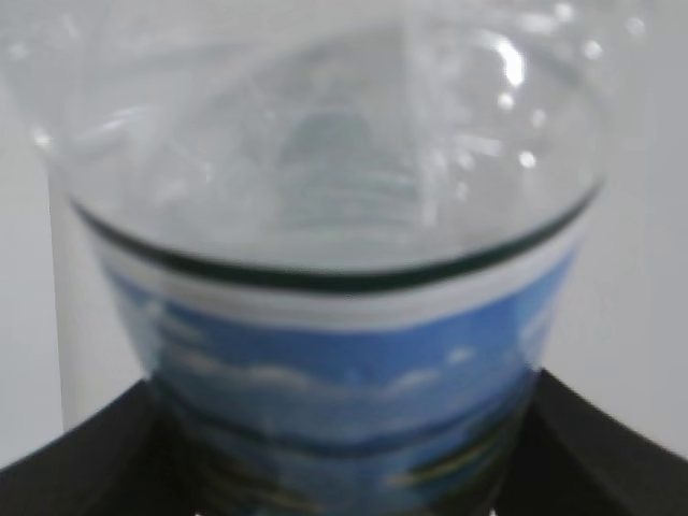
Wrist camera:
Query: Of the spot at pixel (99, 328) and the spot at pixel (664, 34), which one is farther from the camera?
Result: the spot at pixel (99, 328)
Query: The spot at pixel (629, 310) — depth?
Result: approximately 13.4 inches
Query: What depth does the camera see the spot at pixel (589, 292) at?
Result: approximately 13.7 inches
